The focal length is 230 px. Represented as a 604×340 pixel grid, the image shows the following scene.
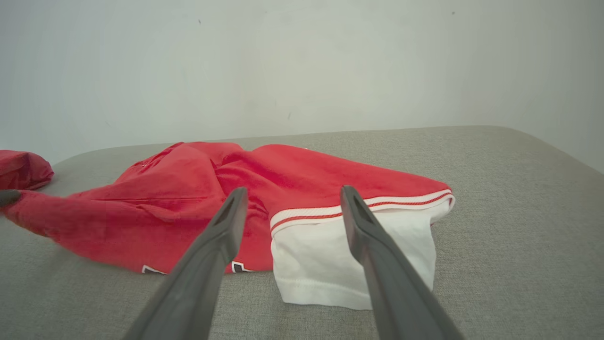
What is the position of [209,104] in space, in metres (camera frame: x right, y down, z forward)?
(-0.262, -0.235, 0.648)

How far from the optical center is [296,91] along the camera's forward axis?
605mm

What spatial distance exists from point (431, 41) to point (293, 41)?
0.314 meters

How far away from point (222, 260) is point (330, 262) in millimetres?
114

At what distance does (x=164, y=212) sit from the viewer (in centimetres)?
24.3

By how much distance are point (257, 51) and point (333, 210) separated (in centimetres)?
52.7

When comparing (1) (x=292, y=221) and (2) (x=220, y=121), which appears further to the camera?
(2) (x=220, y=121)

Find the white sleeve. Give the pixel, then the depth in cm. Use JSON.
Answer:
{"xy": [321, 255], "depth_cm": 18.0}

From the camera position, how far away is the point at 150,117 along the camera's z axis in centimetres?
69.0

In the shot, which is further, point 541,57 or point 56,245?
point 541,57

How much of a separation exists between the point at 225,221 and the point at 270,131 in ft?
2.000

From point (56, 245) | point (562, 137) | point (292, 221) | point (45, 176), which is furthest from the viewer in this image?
point (562, 137)

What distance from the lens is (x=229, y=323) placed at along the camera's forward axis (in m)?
0.181

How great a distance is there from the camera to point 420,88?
565mm

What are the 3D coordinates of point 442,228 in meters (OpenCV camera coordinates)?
(0.136, 0.039, 0.224)

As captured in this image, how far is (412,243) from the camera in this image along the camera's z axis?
0.154 meters

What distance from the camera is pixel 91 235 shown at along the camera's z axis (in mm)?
233

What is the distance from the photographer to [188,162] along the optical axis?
0.277 metres
